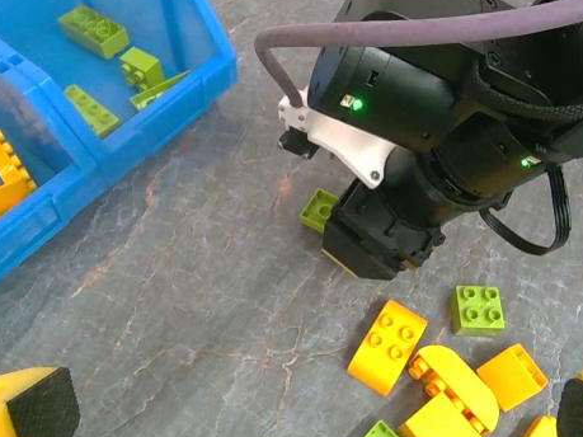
Question: gripper pushed 20 centimeters where it points... still short of the bin at (36, 224)? (yes/no)
Answer: Yes

Question: Sideways move to line up with the bin at (36, 224), please. Tell me briefly.
Answer: Just about 20 centimeters left.

